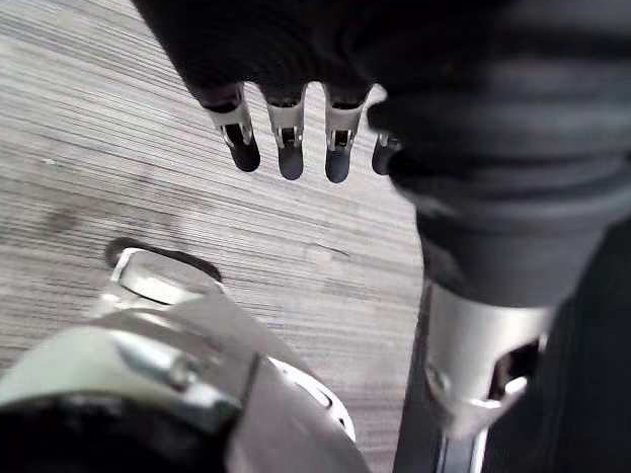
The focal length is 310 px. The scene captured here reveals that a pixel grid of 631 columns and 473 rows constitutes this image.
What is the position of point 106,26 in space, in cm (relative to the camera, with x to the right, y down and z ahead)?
(-33.8, -34.0, 52.0)

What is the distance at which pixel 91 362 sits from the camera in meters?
0.162

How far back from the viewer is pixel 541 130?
0.048 meters

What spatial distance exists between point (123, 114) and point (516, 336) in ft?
2.033

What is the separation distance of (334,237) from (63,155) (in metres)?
0.472

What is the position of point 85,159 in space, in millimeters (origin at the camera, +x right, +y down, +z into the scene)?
(-362, -121, 501)

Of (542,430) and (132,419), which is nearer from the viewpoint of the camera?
(132,419)

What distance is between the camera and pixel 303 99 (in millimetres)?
139

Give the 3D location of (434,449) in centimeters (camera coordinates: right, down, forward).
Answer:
(24.0, 43.1, 60.1)

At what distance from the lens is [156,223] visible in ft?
1.739

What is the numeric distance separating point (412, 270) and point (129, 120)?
623mm

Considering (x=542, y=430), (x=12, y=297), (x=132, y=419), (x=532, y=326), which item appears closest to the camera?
(x=532, y=326)

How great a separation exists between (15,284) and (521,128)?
25.08 inches

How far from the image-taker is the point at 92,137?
0.506m

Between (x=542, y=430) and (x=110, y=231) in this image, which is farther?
(x=542, y=430)

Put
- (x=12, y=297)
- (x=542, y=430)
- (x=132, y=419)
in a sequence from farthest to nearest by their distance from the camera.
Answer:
1. (x=542, y=430)
2. (x=12, y=297)
3. (x=132, y=419)

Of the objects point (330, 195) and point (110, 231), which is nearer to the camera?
point (110, 231)

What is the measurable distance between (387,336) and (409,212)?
0.942 ft

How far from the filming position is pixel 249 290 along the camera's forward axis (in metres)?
0.577

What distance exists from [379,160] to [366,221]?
1.552ft

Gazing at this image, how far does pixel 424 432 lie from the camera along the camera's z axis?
2.063 feet

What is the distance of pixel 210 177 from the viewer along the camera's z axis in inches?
22.16

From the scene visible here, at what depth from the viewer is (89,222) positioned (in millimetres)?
499
